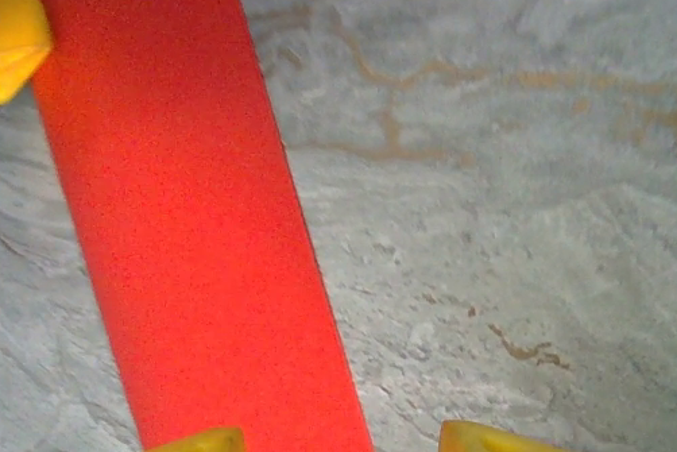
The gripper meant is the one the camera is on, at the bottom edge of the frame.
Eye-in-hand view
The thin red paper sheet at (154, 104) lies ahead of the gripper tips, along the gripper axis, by 8.3cm.
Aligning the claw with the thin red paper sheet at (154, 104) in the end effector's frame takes 5.3cm to the left and 4.6cm up.
